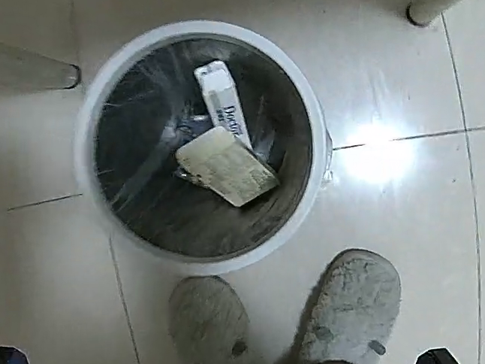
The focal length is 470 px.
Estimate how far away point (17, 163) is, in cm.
73.1
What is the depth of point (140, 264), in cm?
72.3
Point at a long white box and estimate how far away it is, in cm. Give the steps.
Location: (222, 104)
Edge pixels: (208, 63), (236, 137)
Apparent size = sqrt((236 - 208)^2 + (137 - 63)^2) = 79 px
True size: about 8.7 cm
Depth = focal length * true size / apparent size = 470 * 8.7 / 79 = 51.8 cm
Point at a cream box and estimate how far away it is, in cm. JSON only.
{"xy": [228, 166], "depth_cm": 53.0}
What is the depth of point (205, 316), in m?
0.665
